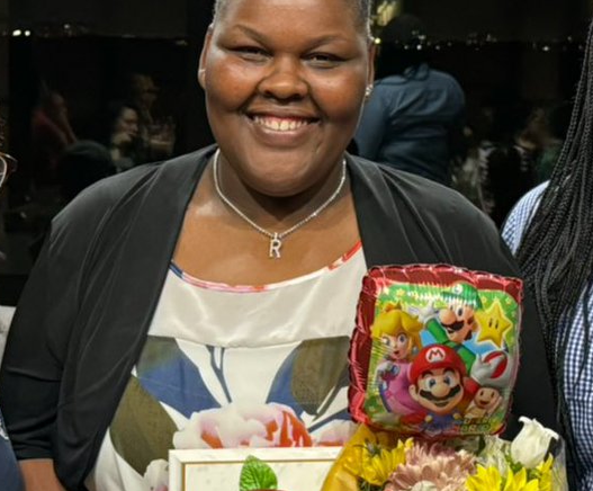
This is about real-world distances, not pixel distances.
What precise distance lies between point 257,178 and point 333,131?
0.11 metres

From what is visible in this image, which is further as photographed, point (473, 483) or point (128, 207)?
point (128, 207)

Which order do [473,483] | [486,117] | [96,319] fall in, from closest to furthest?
[473,483], [96,319], [486,117]

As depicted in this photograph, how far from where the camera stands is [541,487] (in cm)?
162

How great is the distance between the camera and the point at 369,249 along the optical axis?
74.9 inches

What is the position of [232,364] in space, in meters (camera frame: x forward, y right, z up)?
(1.84, -0.08, -0.15)

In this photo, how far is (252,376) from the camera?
6.01 feet

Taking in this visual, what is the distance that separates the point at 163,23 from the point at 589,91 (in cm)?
344

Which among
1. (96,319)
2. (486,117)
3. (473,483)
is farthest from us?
(486,117)

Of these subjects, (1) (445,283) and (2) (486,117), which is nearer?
(1) (445,283)

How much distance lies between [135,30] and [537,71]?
152 cm

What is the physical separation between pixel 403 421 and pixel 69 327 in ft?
1.65

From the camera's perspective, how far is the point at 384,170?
6.66ft

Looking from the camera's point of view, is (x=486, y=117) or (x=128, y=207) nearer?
(x=128, y=207)

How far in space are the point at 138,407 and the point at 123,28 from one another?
12.4ft

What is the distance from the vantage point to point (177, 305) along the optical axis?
1.89 meters

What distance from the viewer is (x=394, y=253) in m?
1.90

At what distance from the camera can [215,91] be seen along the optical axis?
6.12ft

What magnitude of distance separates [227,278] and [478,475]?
0.47 metres

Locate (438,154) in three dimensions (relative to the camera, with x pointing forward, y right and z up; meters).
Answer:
(5.28, 0.51, 0.32)

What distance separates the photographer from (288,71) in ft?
5.98

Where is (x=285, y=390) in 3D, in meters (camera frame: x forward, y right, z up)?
(1.83, -0.01, -0.18)

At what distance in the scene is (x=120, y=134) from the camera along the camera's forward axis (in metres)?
5.50
